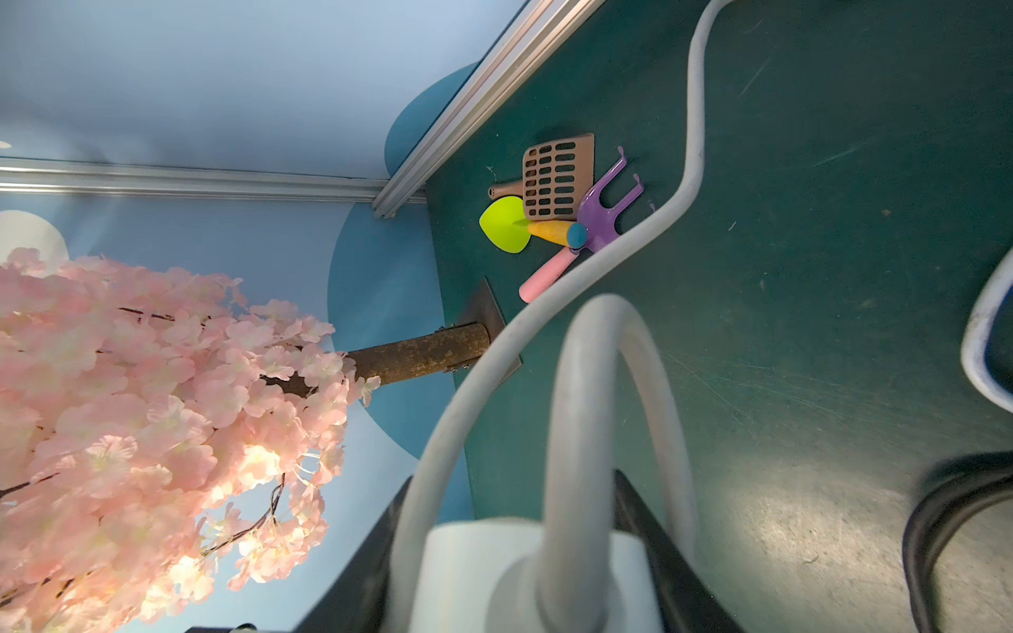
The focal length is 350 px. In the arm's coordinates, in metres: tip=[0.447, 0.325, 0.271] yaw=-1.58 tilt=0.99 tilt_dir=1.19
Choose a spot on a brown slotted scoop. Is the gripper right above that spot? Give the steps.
Brown slotted scoop: at (557, 181)
Going straight down, the gripper lands at: (820, 343)
Gap right in the picture ~ -0.236 m
Gap up in the picture ~ 0.123 m
Picture right, in the arm's axes = (cos(yaw), sin(yaw)) = (cos(-1.58), sin(-1.58)) = (-0.009, -1.000)
Picture up, in the arm's axes = (-sin(yaw), cos(yaw)) = (1.000, -0.009)
Move = gap right * picture right + gap up * picture up = -0.236 * (-0.009, -1.000) + 0.123 * (1.000, -0.009) = (0.125, 0.235) m
Target = tip + move = (0.447, 0.325) + (0.125, 0.235) = (0.572, 0.560) m
Length of the move = sqrt(0.125**2 + 0.235**2) = 0.266 m
Lined up (within 0.02 m)? 0.266 >= 0.02, so no
